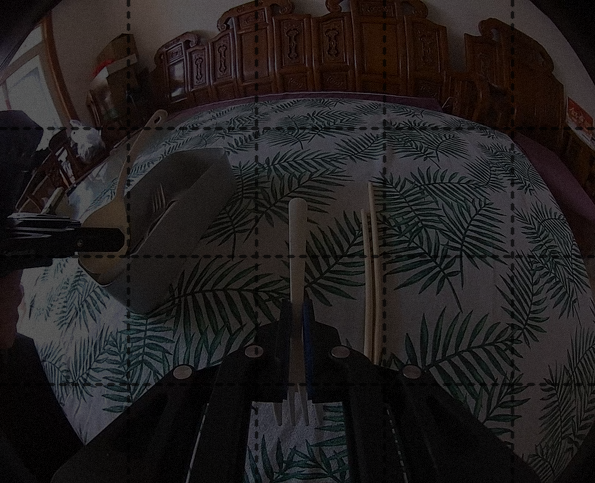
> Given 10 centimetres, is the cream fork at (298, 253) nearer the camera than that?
nope
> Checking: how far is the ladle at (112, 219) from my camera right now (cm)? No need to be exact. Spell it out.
fourteen centimetres
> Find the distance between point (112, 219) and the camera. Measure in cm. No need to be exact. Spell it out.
fourteen centimetres
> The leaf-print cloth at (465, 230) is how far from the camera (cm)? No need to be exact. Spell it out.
nineteen centimetres
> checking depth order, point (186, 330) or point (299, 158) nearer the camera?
point (186, 330)
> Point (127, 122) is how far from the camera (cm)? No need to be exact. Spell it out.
one hundred twenty-two centimetres
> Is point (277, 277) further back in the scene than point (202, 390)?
yep
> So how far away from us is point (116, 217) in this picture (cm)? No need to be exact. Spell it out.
fifteen centimetres
